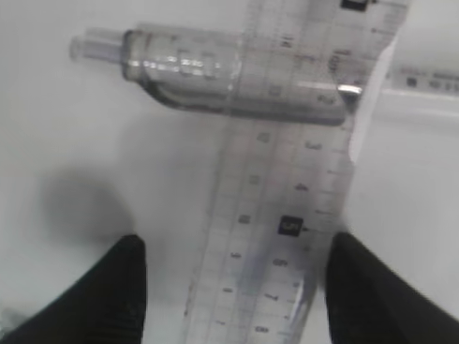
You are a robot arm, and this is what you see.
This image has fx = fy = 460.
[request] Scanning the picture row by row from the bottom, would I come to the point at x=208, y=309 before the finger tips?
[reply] yes
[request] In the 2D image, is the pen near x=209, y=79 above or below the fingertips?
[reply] above
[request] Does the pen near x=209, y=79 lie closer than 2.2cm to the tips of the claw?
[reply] no
